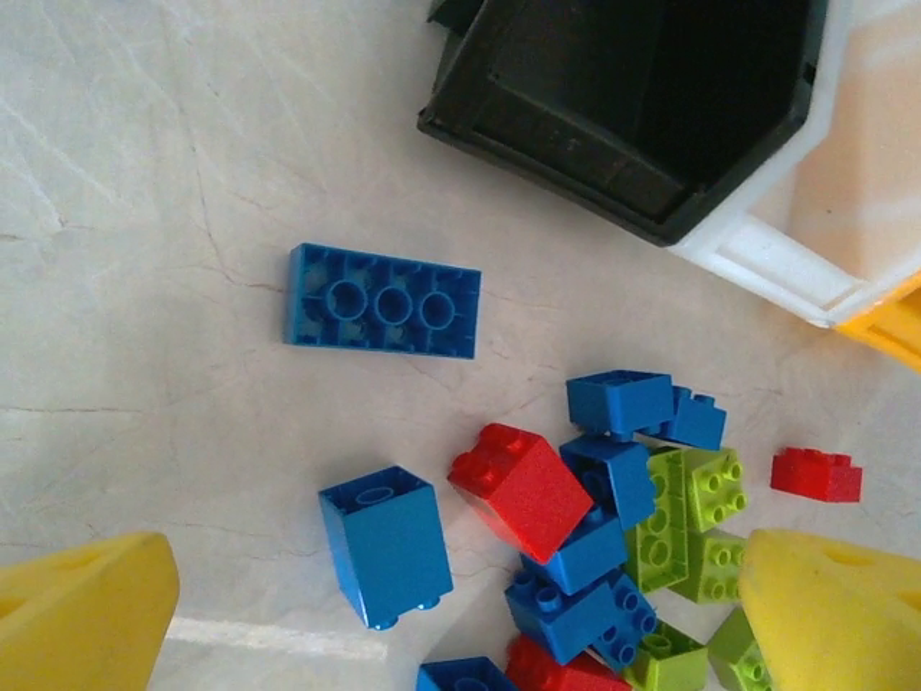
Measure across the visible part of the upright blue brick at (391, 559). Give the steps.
True size ≈ 4.8 cm
Edges: (370, 473), (405, 612)
Size in the image = √((405 - 370)² + (612 - 473)²) = 143 px
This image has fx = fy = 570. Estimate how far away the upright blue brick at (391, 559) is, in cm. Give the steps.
Distance = focal length · true size / size in the image = 570 · 4.8 / 143 = 19.1 cm
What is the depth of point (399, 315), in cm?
19.0
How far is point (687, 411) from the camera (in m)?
0.241
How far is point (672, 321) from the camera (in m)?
0.279
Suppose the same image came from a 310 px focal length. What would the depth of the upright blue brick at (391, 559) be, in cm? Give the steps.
Distance = focal length · true size / size in the image = 310 · 4.8 / 143 = 10.4 cm
